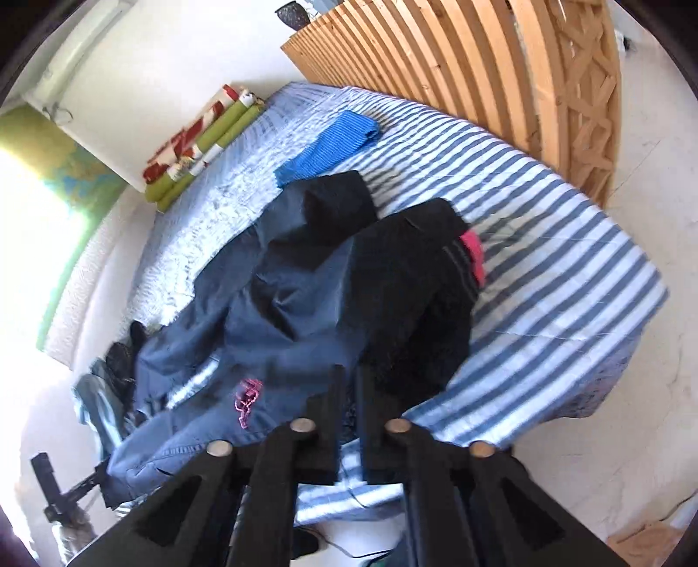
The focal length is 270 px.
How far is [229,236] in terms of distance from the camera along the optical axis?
0.52 m

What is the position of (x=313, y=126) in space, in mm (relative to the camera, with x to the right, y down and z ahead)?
(-92, -441, 572)

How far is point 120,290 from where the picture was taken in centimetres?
102.3

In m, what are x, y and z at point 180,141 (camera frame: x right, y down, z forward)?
(-0.918, -0.869, 1.053)

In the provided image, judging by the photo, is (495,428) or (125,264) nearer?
(495,428)

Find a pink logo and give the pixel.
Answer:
[247,399]

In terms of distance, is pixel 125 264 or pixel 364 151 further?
pixel 125 264

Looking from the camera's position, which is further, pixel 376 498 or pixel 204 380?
pixel 204 380

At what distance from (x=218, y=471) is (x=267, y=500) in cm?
1.7

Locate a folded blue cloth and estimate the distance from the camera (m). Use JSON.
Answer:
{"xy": [332, 144], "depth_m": 0.440}

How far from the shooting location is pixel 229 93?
0.99m

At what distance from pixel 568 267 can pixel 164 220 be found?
5.612 feet

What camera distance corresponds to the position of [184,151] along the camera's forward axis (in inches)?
43.32

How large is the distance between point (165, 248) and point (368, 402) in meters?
1.12

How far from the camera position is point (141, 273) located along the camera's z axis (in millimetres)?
1001

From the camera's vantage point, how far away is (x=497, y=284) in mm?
207

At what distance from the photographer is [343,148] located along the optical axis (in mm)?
423

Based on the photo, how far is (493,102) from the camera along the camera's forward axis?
0.26 metres

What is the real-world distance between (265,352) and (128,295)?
1.33 m
